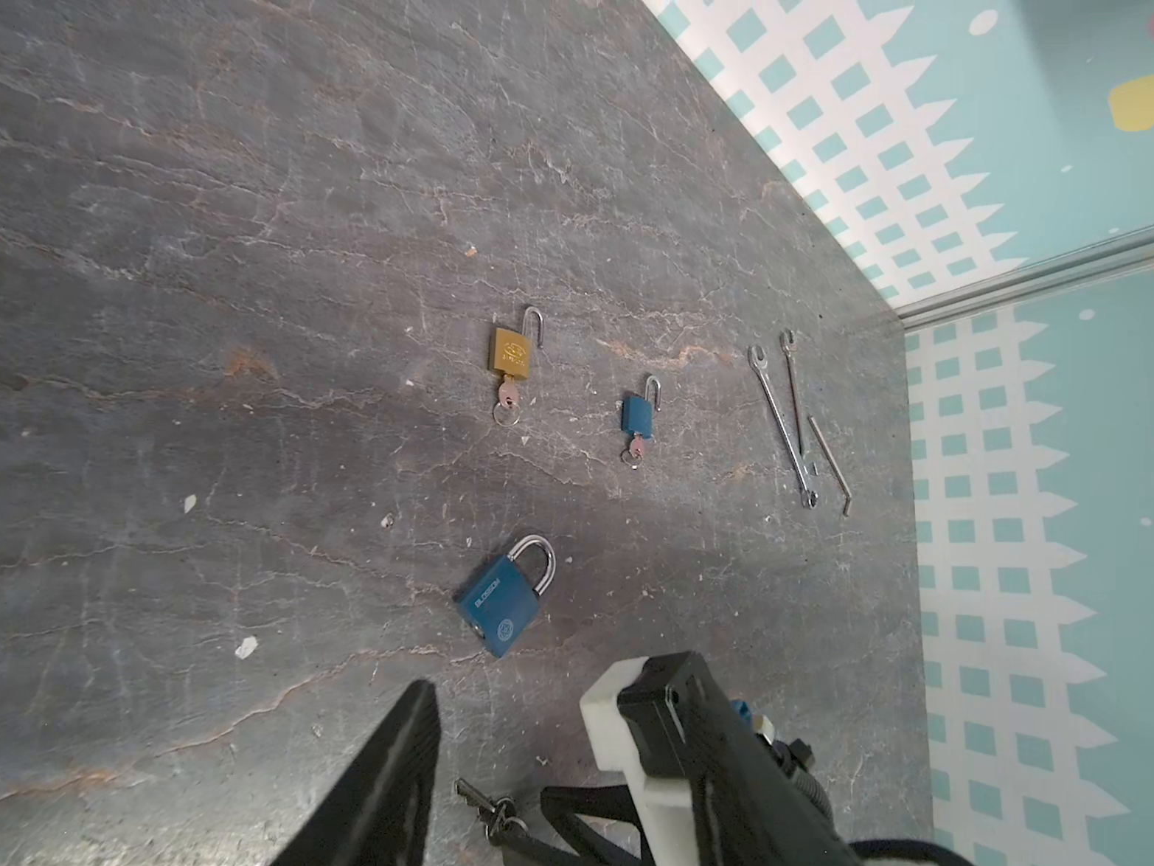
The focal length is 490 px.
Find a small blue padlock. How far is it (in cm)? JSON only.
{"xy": [498, 606], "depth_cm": 26.1}
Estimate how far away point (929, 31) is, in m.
0.486
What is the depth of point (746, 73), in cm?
54.9
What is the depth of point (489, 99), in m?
0.330
